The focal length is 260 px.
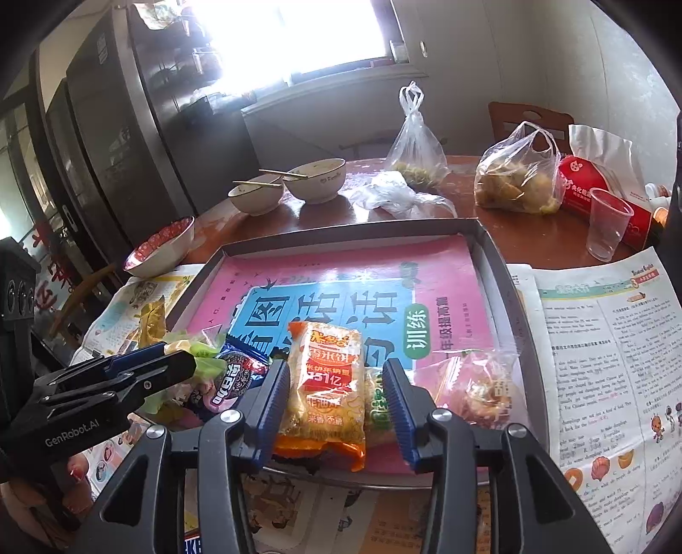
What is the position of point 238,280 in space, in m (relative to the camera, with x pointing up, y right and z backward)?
(0.020, -0.116, -0.289)

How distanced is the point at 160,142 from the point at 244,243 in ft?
2.513

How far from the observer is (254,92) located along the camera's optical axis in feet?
2.921

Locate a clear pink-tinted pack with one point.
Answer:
[481, 388]

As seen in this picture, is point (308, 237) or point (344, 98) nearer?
point (308, 237)

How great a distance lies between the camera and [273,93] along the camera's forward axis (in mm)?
967

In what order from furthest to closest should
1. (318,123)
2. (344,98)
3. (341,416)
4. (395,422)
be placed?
(318,123), (344,98), (341,416), (395,422)

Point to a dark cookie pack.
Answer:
[232,379]

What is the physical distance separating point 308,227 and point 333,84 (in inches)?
40.45

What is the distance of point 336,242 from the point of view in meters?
0.279

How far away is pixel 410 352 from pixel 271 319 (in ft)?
0.414

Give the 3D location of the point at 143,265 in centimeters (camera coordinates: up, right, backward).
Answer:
(5.6, -33.0, -35.0)

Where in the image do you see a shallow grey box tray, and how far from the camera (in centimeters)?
(494, 255), 19.1 centimeters

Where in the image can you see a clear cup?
[606,221]

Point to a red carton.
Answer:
(597, 182)

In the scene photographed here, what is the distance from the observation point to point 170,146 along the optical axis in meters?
0.674

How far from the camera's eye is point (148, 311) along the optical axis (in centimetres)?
19.4

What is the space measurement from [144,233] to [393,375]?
1198 mm

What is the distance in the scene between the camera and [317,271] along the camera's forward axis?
267 millimetres

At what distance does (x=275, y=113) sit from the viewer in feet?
3.414

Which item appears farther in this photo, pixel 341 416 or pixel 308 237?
pixel 308 237

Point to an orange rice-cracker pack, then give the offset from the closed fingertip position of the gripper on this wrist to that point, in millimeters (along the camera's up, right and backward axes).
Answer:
(325,384), offset (-5, -7, 8)

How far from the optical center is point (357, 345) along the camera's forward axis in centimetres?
14.8
